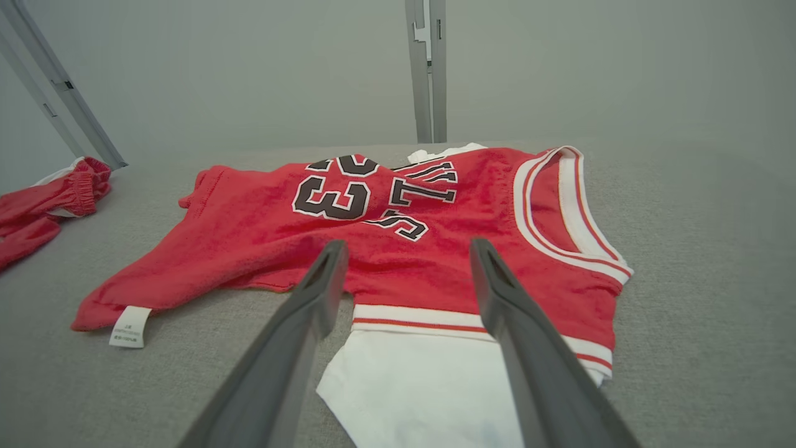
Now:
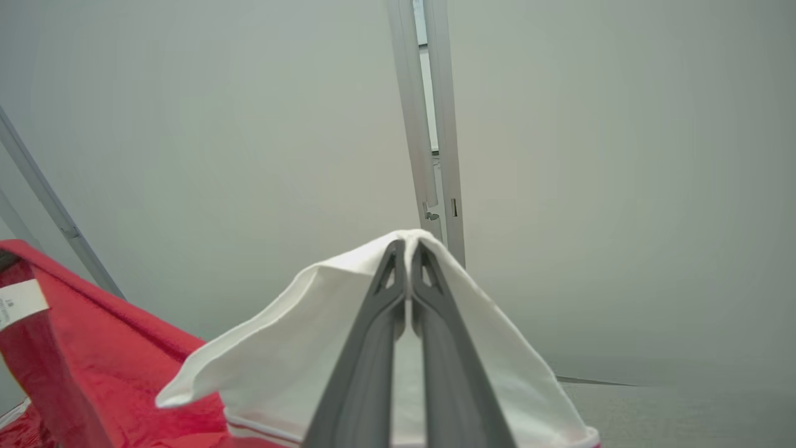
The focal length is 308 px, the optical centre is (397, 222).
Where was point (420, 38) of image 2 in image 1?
out of view
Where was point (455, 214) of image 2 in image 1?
[439, 36]
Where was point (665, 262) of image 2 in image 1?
[612, 74]
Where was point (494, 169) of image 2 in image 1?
out of view
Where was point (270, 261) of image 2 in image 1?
[275, 101]
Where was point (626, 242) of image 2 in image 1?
[583, 56]
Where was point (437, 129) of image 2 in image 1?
out of view
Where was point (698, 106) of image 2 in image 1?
out of view
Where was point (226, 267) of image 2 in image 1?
[232, 112]
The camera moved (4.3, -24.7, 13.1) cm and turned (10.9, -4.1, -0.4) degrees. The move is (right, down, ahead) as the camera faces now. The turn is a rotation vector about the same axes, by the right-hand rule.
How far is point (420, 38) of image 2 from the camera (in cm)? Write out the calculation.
In image 1: out of view, so can't triangulate
Depth: about 45.5 cm
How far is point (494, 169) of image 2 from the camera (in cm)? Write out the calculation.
In image 1: out of view, so can't triangulate
Depth: about 50.0 cm
